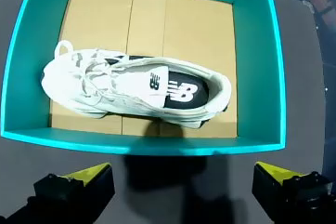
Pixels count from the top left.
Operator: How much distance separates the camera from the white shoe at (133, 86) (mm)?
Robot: 244
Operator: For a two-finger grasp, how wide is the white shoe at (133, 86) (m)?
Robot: 0.075
